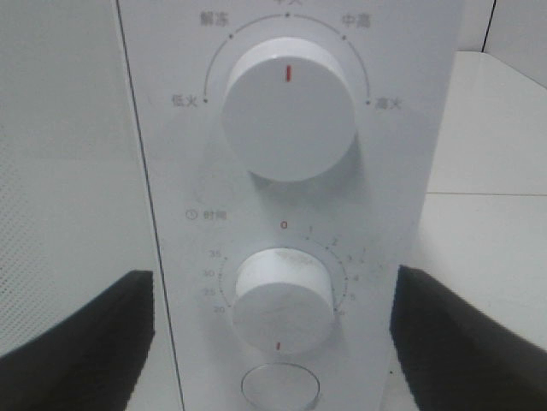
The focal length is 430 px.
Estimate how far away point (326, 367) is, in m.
0.19
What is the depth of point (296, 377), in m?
0.19
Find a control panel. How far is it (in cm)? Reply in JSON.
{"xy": [291, 206], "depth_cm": 14.6}
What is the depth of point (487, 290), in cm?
31.8
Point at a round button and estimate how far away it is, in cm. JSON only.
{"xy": [281, 387], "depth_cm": 19.3}
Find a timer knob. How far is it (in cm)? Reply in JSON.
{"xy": [283, 300], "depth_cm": 14.5}
